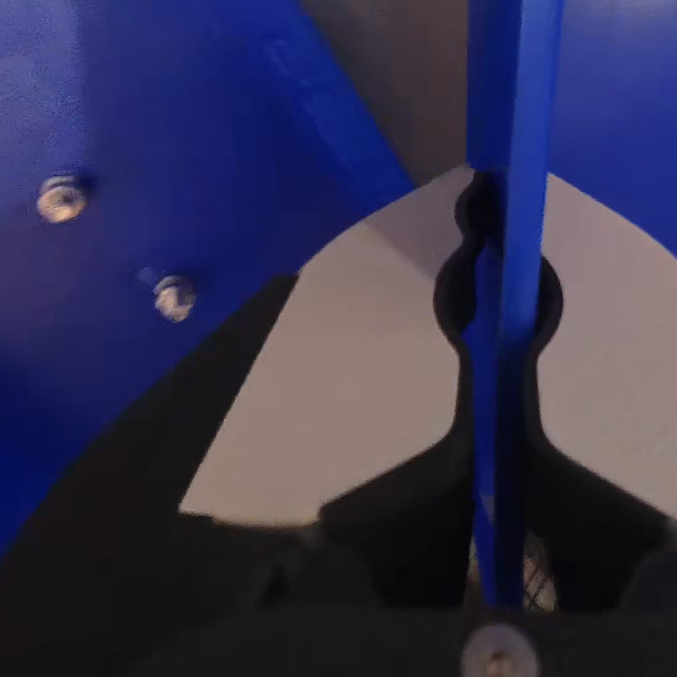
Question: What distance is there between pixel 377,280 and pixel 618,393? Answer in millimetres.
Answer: 38 millimetres

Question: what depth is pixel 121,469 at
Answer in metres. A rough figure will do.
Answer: 0.08 metres

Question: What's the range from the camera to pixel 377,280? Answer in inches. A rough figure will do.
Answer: 4 inches

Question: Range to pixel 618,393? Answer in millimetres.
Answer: 73 millimetres

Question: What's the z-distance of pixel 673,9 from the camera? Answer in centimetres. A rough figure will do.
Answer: 15 centimetres

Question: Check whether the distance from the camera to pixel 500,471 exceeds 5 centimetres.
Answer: yes

